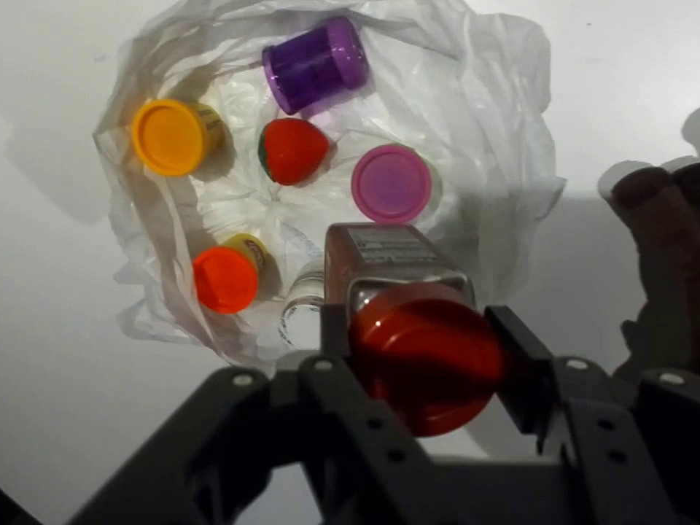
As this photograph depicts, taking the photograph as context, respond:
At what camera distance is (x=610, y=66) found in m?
0.348

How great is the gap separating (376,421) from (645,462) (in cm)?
4.4

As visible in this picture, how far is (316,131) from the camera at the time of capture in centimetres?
36.6

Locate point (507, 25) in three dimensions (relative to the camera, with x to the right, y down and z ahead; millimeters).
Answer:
(91, -137, 315)

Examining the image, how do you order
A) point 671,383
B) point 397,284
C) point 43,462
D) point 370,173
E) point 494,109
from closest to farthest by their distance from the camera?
point 671,383, point 397,284, point 494,109, point 370,173, point 43,462

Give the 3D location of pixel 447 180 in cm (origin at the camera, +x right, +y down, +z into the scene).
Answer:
(6.8, -5.8, 38.1)

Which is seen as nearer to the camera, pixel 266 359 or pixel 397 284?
pixel 397 284

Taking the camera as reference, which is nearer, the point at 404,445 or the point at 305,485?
the point at 404,445

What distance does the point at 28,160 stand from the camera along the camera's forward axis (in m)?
0.436

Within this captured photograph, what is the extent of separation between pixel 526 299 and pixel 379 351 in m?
0.297

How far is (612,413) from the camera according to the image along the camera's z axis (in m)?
0.102

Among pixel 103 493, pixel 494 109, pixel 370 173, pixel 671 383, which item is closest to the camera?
pixel 103 493

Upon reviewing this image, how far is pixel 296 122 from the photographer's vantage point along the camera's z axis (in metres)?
0.362

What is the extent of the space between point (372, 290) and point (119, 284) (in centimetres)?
37.0

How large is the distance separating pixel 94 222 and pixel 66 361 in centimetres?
15.8

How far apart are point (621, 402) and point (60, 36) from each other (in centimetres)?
43.9

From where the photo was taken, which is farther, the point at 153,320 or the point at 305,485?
the point at 305,485

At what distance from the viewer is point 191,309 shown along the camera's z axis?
1.208 ft

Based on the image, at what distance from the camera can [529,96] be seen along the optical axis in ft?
0.992

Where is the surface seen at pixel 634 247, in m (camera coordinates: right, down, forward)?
(0.199, -0.010, 0.388)

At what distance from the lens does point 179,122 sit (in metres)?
0.349

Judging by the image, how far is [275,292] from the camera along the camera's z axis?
43.4 centimetres

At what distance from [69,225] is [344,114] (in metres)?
0.262
